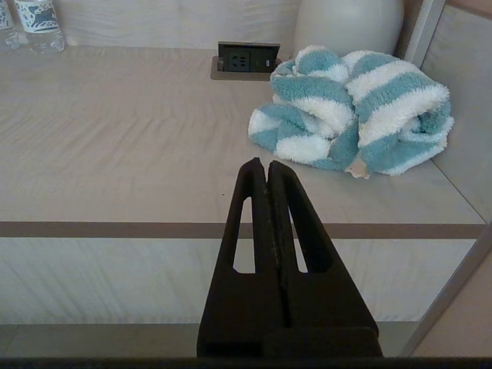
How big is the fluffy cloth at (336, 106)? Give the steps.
Real size ≈ 19.6 cm
Endpoints: (275, 92), (447, 133)
Size in the image = √((447 - 275)² + (133 - 92)²) = 177 px
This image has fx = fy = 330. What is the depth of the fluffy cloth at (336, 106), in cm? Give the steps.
Distance from the camera = focal length · real size / size in the image = 330 · 19.6 / 177 = 36.5 cm
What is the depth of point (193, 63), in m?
0.65
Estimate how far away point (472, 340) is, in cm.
36.0
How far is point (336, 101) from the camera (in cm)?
34.9
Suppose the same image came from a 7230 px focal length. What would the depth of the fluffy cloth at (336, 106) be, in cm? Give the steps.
Distance from the camera = focal length · real size / size in the image = 7230 · 19.6 / 177 = 800.6 cm
